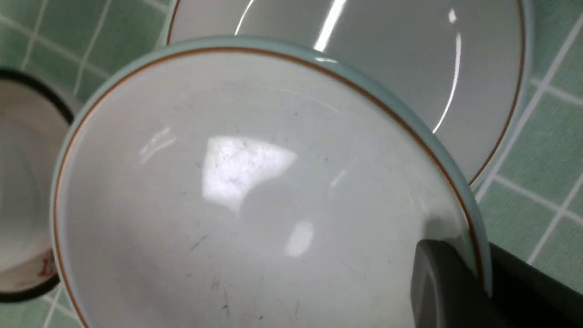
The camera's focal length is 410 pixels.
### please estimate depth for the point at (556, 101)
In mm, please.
201

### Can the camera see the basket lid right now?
No.

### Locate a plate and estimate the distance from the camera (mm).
(387, 59), 200 mm

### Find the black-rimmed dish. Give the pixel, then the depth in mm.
(18, 182), 176 mm

